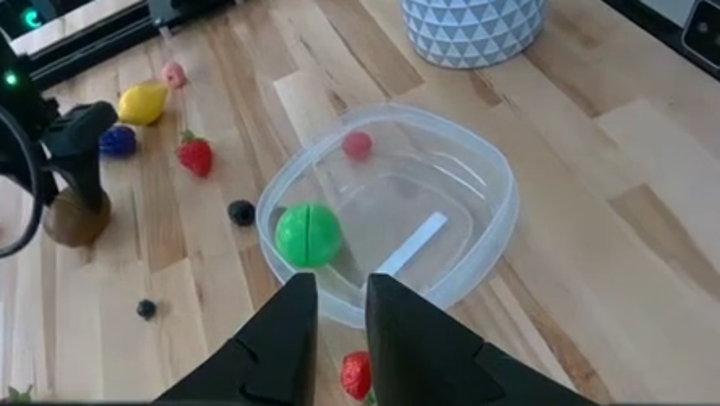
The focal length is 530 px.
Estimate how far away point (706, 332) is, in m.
0.307
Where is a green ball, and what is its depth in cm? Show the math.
Pixel: (307, 226)
Endpoints: (276, 235), (341, 235)
Span in pixels = 341 - 276 = 65 px
Real span ≈ 4.8 cm
Distance = focal length · real span / span in pixels = 530 · 4.8 / 65 = 39.1 cm
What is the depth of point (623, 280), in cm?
33.8
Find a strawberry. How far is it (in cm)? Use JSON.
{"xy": [195, 150], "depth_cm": 50.3}
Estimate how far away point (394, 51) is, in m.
0.537
